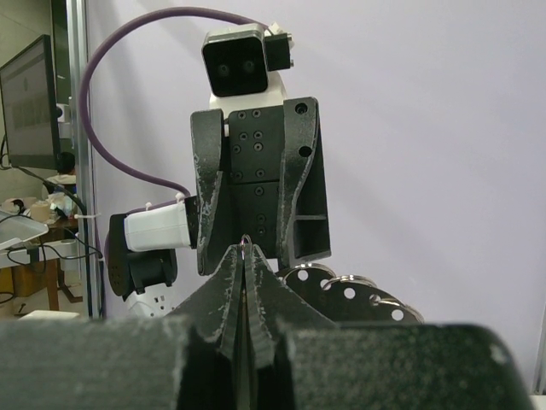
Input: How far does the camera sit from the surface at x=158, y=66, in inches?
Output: 28.1 inches
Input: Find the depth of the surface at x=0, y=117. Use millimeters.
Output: 3068 millimeters
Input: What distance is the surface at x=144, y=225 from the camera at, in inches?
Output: 19.0 inches
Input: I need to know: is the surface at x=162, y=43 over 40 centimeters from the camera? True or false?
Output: True
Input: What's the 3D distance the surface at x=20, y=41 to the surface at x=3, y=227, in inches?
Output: 147.2 inches
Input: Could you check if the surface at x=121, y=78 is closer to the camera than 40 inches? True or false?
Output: True
